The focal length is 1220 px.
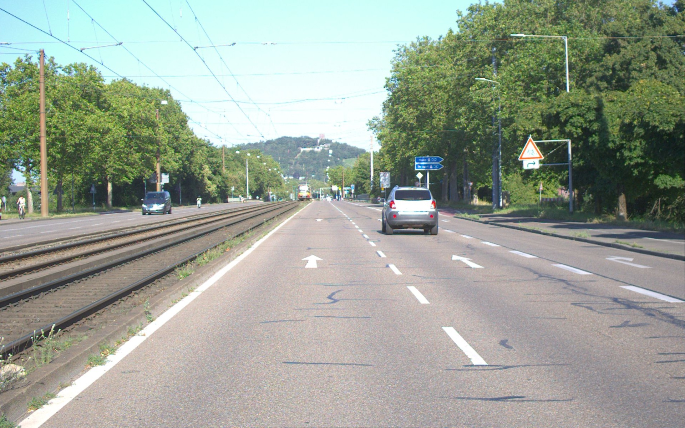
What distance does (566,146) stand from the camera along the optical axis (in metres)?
60.2

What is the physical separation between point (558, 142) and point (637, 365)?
48.6 metres

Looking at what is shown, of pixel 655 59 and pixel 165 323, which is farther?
pixel 655 59

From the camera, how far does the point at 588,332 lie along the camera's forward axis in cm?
1328

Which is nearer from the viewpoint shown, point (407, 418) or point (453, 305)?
point (407, 418)

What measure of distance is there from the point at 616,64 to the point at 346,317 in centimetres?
5280

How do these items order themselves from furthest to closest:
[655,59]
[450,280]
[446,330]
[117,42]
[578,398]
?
[655,59]
[117,42]
[450,280]
[446,330]
[578,398]

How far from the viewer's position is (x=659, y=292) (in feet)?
60.8

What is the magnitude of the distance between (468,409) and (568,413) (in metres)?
0.69

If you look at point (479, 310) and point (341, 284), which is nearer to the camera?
point (479, 310)

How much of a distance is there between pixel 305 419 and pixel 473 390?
1786mm

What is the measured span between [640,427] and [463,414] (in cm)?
122

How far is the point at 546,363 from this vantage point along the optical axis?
10.9 metres

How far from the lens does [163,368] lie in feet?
34.4

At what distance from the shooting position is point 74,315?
1638 cm

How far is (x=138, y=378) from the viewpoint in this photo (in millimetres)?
9977

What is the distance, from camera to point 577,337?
1287 cm

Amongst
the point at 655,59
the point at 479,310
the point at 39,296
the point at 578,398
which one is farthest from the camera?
the point at 655,59

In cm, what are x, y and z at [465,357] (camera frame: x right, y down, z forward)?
(116, 135, 1124)

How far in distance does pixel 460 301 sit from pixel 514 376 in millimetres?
6847

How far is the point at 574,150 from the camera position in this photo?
5930 centimetres

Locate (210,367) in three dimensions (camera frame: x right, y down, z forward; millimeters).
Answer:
(-1126, 1366, 10629)

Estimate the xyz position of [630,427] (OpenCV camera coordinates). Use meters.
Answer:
(1.90, 1.41, 8.00)
